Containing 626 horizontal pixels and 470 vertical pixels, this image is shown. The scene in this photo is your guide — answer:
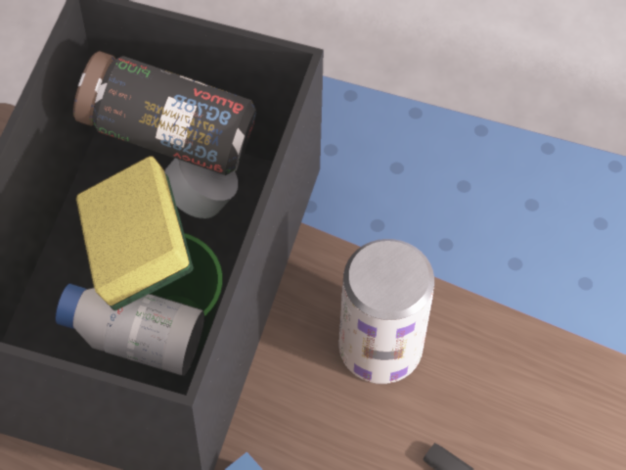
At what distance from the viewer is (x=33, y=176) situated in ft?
3.75

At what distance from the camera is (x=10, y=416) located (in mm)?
1095

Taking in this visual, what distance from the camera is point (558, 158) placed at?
126.7cm

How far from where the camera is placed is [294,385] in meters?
1.16

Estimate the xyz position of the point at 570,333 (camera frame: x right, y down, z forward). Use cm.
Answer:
(20.6, 7.8, 118.4)

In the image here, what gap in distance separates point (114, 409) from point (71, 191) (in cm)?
28.0

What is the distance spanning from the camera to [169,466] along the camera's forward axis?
1085mm

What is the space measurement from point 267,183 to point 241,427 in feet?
0.68

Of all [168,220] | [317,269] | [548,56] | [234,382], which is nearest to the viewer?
[168,220]

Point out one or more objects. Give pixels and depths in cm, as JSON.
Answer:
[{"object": "sponge", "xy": [133, 234], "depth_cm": 103.8}, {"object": "cylinder", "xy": [200, 188], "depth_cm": 112.6}]

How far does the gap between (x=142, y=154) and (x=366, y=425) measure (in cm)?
30.6

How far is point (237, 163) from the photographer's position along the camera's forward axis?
111.1cm

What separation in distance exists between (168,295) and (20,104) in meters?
0.20

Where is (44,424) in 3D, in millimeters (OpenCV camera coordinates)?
(-197, 139, 1087)

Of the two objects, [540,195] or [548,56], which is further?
[548,56]

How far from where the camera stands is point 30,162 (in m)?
1.13

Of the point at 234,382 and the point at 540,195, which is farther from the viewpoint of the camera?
the point at 540,195

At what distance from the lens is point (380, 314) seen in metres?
1.06
